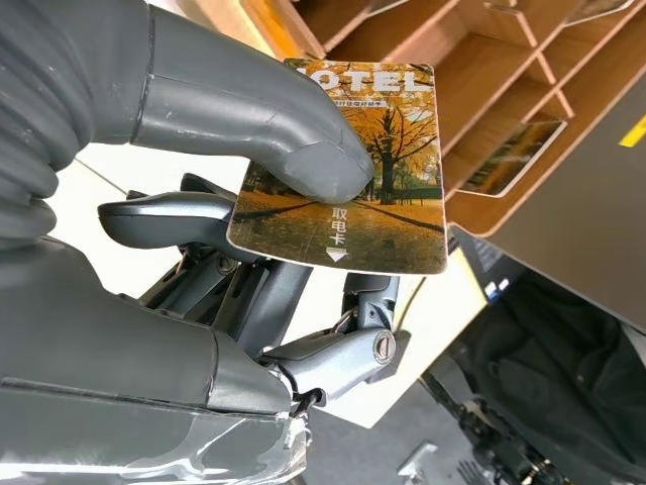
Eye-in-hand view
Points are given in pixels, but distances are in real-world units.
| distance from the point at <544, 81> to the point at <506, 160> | 6 centimeters |
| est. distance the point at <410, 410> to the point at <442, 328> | 256 centimeters |
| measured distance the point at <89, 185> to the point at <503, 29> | 28 centimeters |
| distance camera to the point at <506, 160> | 24 centimeters |
